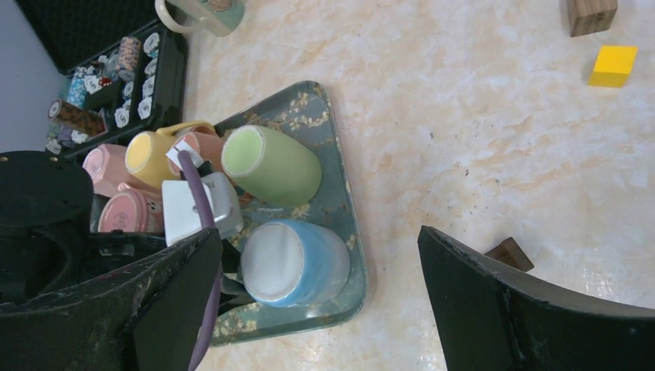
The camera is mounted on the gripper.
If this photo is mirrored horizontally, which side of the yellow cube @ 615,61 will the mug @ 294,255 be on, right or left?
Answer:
Right
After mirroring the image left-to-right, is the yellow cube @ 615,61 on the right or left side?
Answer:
Left
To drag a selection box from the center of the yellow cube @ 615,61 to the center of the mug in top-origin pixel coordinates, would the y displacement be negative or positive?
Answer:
Positive
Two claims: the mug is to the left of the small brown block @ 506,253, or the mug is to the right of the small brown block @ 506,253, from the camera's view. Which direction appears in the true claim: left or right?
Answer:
Left
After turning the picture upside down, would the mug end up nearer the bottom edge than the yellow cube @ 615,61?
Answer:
No
